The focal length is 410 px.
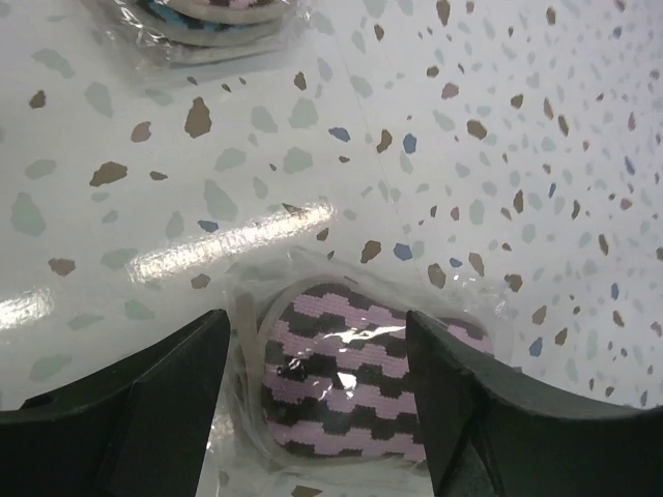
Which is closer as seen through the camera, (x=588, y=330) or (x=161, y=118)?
(x=161, y=118)

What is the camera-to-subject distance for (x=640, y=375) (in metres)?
0.378

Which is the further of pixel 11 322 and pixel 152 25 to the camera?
pixel 152 25

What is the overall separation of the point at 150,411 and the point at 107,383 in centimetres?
1.1

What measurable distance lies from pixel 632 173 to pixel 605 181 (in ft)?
0.162

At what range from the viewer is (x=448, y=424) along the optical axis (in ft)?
0.312

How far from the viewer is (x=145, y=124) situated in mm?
221

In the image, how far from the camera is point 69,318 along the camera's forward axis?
0.638 feet

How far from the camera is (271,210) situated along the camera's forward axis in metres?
0.245

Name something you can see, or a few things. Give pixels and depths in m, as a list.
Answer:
- pack [347,388]: 0.184 m

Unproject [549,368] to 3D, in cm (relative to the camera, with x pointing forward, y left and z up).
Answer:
(32.8, -17.3, -9.5)

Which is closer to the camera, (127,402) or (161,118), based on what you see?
(127,402)

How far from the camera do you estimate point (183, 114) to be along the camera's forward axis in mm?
230

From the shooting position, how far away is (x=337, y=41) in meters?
0.282

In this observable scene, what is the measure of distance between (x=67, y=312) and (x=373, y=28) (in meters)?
0.271

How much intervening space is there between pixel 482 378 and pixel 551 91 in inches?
15.04

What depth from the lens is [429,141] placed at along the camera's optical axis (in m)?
0.305

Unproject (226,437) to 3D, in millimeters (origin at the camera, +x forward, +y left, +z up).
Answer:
(217, 61, -101)
